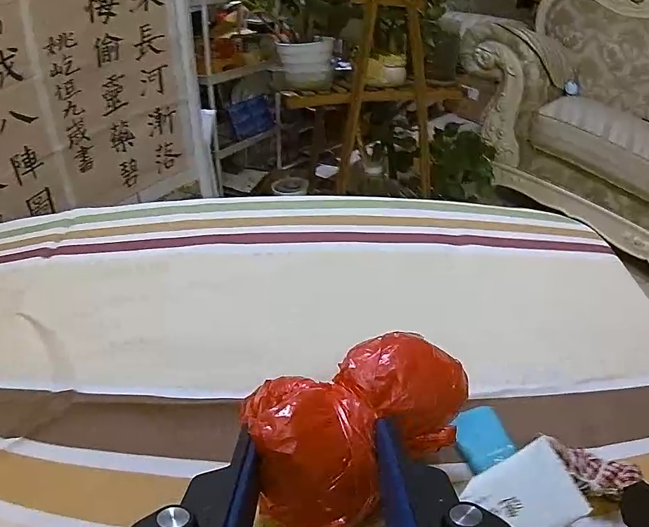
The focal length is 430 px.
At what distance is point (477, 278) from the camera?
241 mm

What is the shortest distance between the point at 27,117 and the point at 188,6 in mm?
407

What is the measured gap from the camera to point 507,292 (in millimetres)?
231

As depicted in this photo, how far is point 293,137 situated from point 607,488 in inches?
57.94

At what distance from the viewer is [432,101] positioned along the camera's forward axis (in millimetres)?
1147

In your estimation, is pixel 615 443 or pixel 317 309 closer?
pixel 615 443

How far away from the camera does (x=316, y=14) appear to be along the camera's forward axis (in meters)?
1.064

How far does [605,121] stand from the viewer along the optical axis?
1179 millimetres

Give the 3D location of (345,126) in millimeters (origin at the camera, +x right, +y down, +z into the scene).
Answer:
(56, -369, 1117)

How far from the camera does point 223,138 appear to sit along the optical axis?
1296 mm

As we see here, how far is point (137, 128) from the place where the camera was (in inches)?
32.97

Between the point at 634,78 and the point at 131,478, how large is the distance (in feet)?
6.940

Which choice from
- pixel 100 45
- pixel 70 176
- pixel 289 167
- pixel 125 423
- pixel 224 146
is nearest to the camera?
pixel 125 423

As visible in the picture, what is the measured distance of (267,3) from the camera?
3.257ft

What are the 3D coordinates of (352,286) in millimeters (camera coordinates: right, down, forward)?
(15, 12, 234)

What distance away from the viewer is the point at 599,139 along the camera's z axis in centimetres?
116.1

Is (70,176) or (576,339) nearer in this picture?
(576,339)

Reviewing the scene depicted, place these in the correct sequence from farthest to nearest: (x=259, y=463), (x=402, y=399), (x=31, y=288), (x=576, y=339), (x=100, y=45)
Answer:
(x=100, y=45) → (x=31, y=288) → (x=576, y=339) → (x=402, y=399) → (x=259, y=463)

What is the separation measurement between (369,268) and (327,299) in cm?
3.6

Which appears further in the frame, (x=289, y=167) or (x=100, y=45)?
(x=289, y=167)

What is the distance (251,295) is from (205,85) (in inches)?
42.43

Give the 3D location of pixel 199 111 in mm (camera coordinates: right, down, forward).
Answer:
(-286, -362, 933)

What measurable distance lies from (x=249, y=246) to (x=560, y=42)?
2.051 metres
